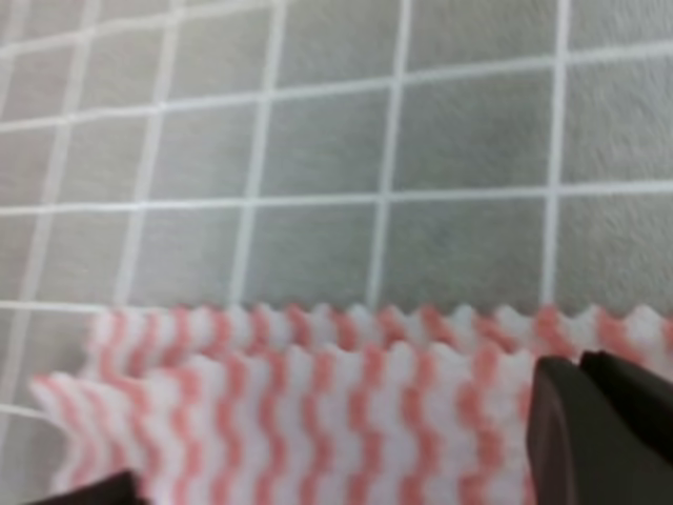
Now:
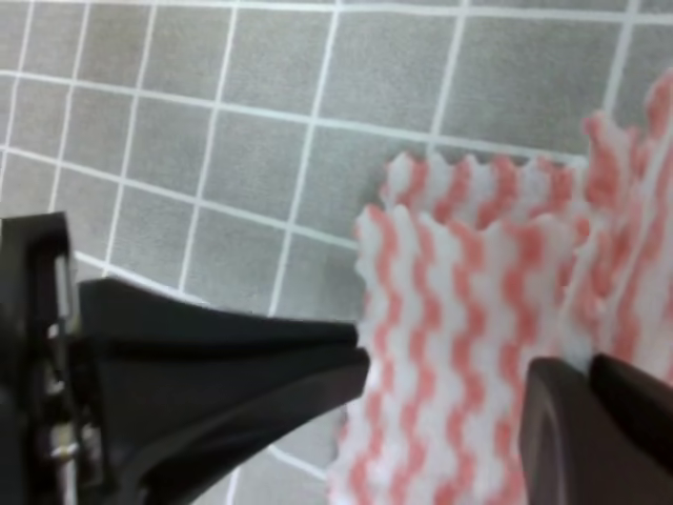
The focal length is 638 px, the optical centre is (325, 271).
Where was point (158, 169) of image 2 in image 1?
out of view
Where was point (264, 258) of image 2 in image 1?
out of view
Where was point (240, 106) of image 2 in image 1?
out of view
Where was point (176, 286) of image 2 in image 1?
out of view
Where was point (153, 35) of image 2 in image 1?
out of view
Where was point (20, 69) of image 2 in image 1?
out of view
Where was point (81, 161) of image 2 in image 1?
out of view
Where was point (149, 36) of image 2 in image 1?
out of view
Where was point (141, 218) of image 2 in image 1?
out of view
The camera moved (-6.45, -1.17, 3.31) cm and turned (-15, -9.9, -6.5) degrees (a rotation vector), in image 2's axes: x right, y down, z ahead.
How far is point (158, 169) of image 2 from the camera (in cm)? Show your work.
In image 1: out of view, so can't triangulate
Depth by eye ~ 27.0 cm
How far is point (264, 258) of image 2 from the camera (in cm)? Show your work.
In image 1: out of view, so can't triangulate
Depth by eye ~ 23.5 cm
